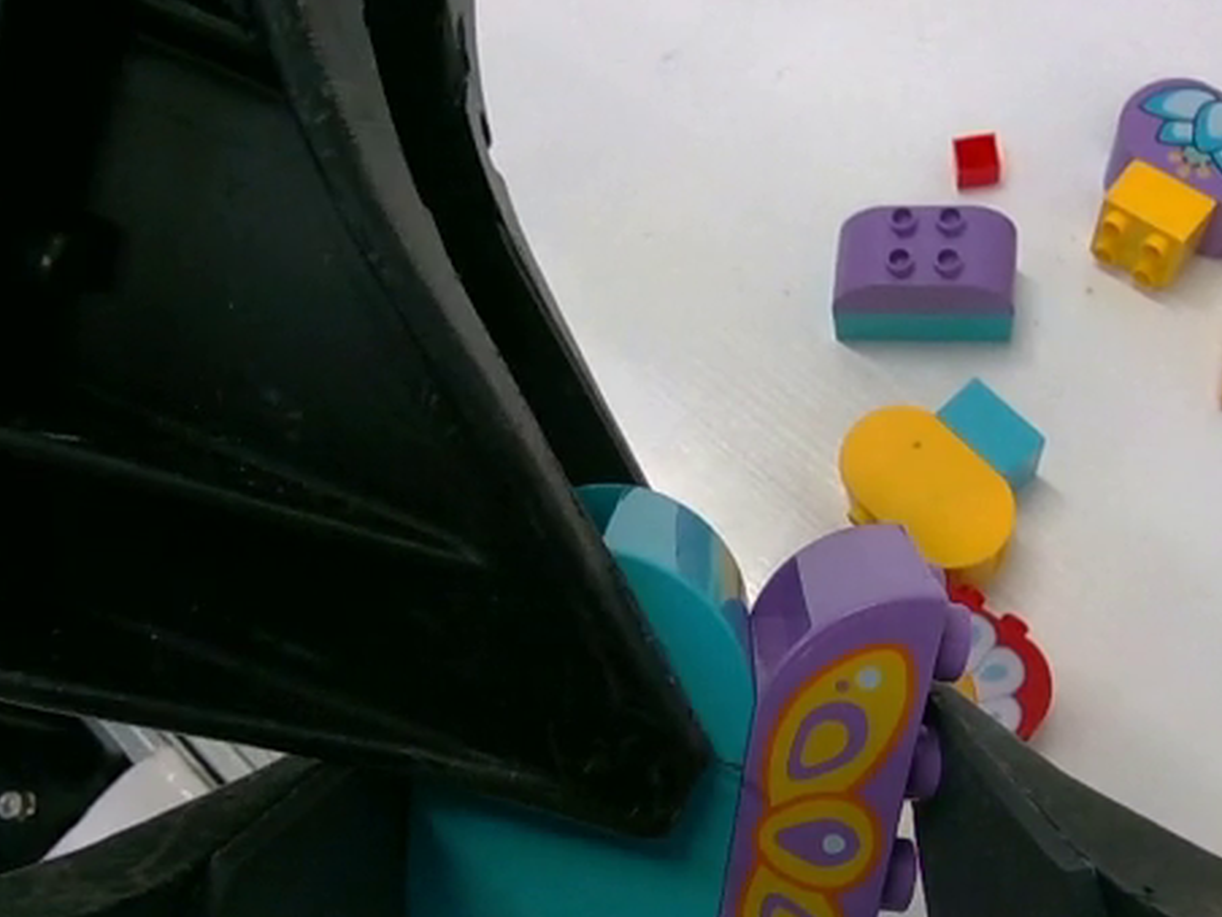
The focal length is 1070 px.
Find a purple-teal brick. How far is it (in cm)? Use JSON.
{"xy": [923, 269], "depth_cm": 35.6}
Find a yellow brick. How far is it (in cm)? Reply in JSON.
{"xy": [1153, 225], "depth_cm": 35.4}
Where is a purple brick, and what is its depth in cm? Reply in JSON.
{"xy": [1199, 133], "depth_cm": 36.0}
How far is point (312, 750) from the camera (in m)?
0.105
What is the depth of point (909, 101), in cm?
42.1
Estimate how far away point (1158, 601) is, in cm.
34.7
